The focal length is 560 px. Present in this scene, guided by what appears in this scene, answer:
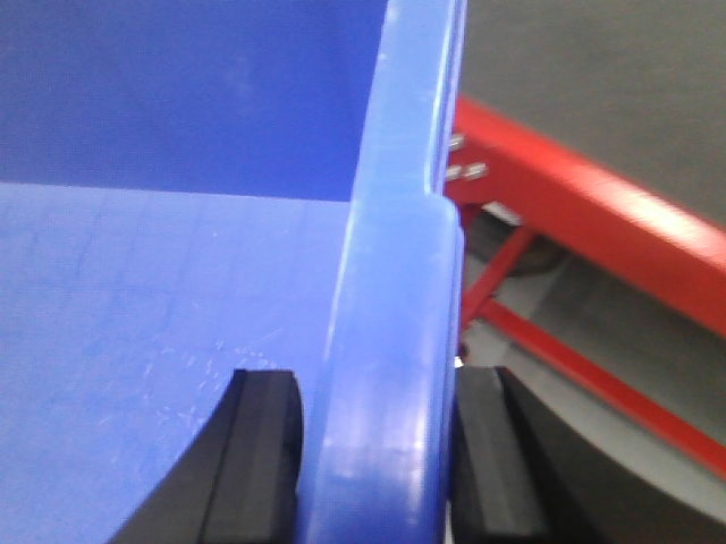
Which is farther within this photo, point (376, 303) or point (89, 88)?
point (89, 88)

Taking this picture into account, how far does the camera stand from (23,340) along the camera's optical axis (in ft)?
0.981

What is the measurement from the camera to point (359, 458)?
8.7cm

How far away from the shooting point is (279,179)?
301mm

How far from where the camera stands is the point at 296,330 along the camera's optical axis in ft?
0.935

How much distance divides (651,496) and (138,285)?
27.5cm

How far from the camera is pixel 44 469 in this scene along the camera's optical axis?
0.269 metres

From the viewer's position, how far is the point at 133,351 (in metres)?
0.279

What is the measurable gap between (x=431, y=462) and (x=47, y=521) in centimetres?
25.3

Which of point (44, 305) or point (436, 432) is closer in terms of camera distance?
point (436, 432)

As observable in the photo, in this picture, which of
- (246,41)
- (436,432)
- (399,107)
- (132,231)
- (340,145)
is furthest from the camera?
(132,231)

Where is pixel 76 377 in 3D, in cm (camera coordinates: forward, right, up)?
(28.6, -14.4, -6.3)

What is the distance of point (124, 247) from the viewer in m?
0.313

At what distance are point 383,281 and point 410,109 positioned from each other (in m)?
0.038

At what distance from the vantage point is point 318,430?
3.52 inches

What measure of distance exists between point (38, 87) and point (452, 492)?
0.871 feet

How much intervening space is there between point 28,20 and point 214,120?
0.266 feet

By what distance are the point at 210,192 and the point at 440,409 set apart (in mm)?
260

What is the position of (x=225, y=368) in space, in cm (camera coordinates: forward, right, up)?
(26.9, -6.6, -5.5)

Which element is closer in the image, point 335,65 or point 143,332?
point 335,65

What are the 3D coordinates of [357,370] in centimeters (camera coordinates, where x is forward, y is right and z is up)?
(9.4, -0.1, -1.9)

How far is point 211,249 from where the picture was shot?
1.011 feet

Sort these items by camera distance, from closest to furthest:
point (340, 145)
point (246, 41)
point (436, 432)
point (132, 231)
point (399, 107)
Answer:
1. point (436, 432)
2. point (399, 107)
3. point (246, 41)
4. point (340, 145)
5. point (132, 231)
